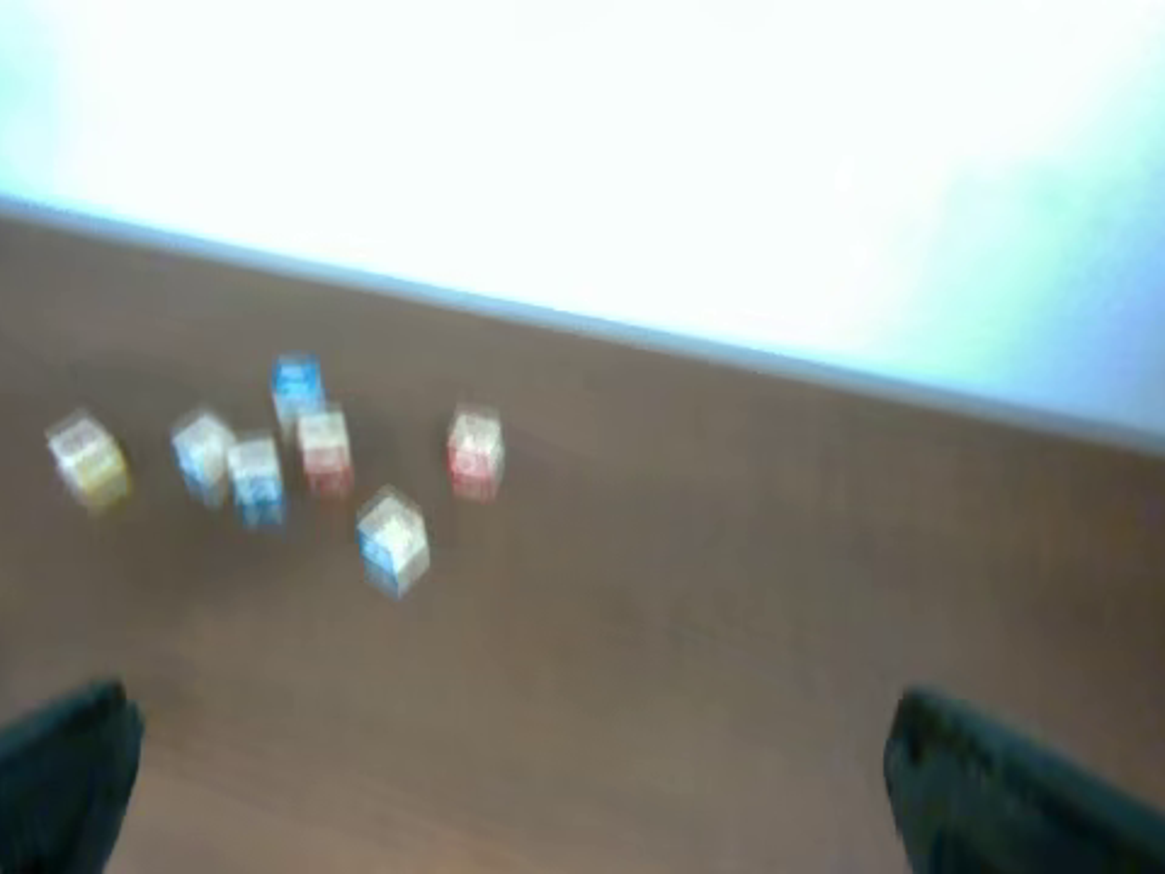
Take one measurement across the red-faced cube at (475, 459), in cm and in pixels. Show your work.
Physical span ≈ 6.3 cm
Endpoints: (475, 409), (475, 498)
Span in pixels = 498 - 409 = 89 px
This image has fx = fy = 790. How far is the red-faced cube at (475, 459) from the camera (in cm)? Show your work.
Depth = focal length × physical span / span in pixels = 790 × 6.3 / 89 = 55.9 cm
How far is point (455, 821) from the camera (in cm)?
40.7
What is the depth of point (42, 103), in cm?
65.1
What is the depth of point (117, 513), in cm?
52.1
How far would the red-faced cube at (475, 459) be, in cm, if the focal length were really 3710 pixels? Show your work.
Depth = focal length × physical span / span in pixels = 3710 × 6.3 / 89 = 262.6 cm
